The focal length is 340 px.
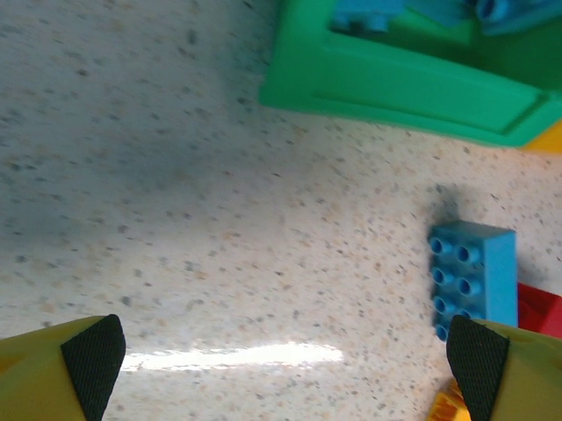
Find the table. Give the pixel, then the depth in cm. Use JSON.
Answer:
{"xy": [176, 263], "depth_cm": 13.8}

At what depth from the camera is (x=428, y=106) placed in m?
0.126

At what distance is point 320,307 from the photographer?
0.162 meters

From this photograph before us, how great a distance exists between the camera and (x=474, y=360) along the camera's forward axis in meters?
0.081

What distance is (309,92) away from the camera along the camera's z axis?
4.41 inches

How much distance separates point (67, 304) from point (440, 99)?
0.158 meters

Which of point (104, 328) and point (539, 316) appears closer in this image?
point (104, 328)

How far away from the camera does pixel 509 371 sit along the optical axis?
0.227 feet

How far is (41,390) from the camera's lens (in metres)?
0.064

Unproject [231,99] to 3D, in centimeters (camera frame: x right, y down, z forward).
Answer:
(-2.0, -4.4, 13.7)

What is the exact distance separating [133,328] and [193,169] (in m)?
0.068

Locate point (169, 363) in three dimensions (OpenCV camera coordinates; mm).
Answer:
(-47, 64, 142)

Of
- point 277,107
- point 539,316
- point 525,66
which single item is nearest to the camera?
point 277,107

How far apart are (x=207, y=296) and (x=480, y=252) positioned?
12.2cm

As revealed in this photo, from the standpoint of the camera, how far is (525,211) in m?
0.199

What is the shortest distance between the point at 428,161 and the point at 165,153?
0.411 ft

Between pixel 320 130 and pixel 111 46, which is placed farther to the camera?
pixel 320 130

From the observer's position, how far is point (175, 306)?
0.140 meters
